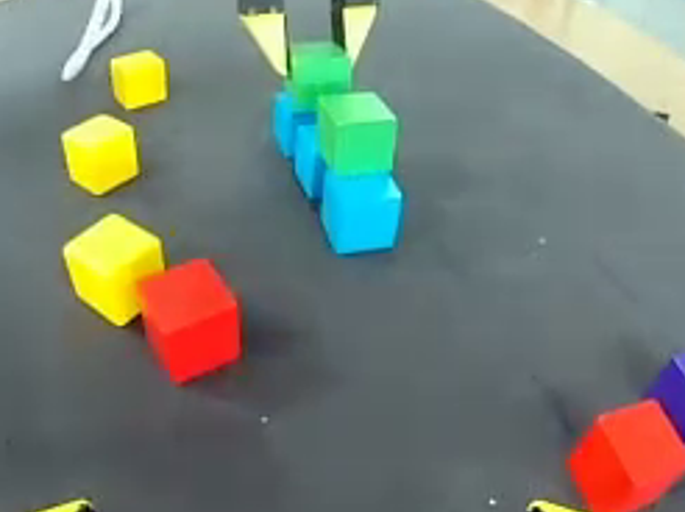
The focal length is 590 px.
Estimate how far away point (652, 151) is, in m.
0.377
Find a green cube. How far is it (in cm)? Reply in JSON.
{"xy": [360, 129], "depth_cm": 25.0}
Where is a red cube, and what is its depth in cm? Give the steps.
Position in the image: (187, 304)
Edges: (171, 271), (213, 368)
Size in the image = sqrt((213 - 171)**2 + (368 - 271)**2) = 106 px
Real size ~ 3.9 cm
Distance from the camera = focal length * real size / size in the image = 590 * 3.9 / 106 = 21.7 cm
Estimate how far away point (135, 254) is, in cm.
22.3
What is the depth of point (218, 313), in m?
0.205
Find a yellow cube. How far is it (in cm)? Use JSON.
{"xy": [112, 254], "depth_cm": 22.2}
